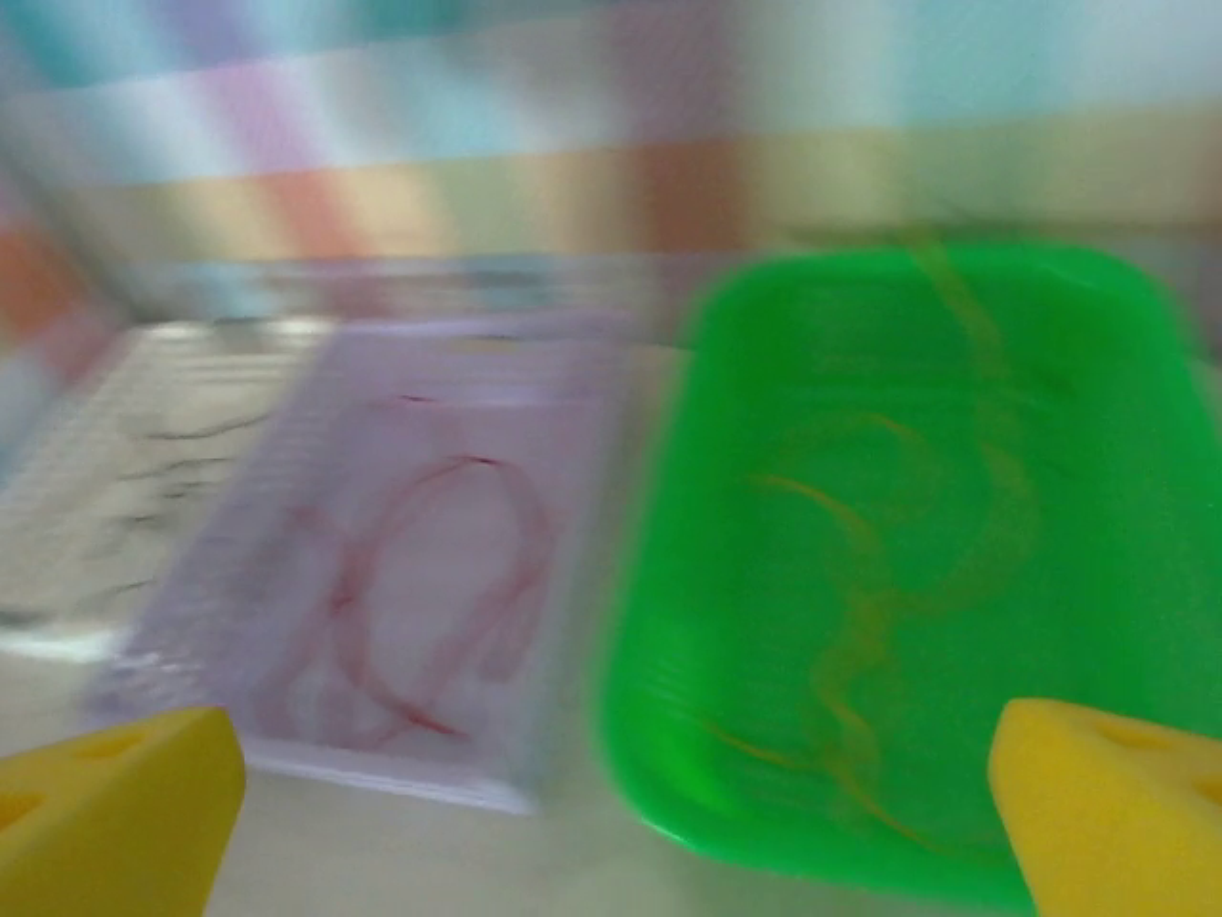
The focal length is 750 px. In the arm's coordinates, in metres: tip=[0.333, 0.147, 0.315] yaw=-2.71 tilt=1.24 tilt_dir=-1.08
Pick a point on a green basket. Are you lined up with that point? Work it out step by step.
Green basket: at (936, 507)
Going straight down, the gripper lands: below the image
Offset right in the image ≈ 0.146 m
Offset up in the image ≈ 0.257 m
Image right, in the arm's axes = (cos(yaw), sin(yaw)) = (cos(-2.71), sin(-2.71)) = (-0.908, -0.418)
Image up, in the arm's axes = (-sin(yaw), cos(yaw)) = (0.418, -0.908)
Move = offset right * image right + offset up * image up = 0.146 * (-0.908, -0.418) + 0.257 * (0.418, -0.908) = (-0.025, -0.294) m
Goal = tip + move = (0.333, 0.147) + (-0.025, -0.294) = (0.308, -0.147) m
Distance to move = sqrt((-0.025)^2 + (-0.294)^2) = 0.295 m
Lined up (within 0.02 m)? 0.295 >= 0.02, so no
